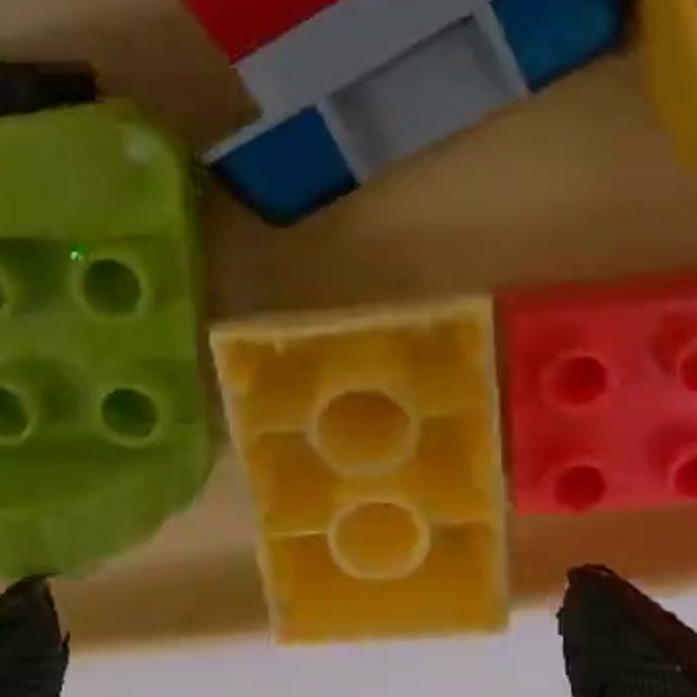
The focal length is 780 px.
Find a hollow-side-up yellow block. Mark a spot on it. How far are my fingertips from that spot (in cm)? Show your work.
Where the fingertips would meet: pixel (314, 614), depth ≈ 9.5 cm
Hollow-side-up yellow block: pixel (376, 484), depth ≈ 9.8 cm
Ahead = object depth − fingertip depth = 9.8 − 9.5 = 0.3 cm
Right of the fingertips ≈ 0.8 cm
Down from the fingertips ≈ -1.5 cm
Straight-line distance = √(ahead² + right² + down²) = √(0.3² + 0.8² + (-1.5)²) = 1.7 cm
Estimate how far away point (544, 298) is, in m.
0.10
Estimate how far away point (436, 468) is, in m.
0.10
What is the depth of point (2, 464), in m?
0.09
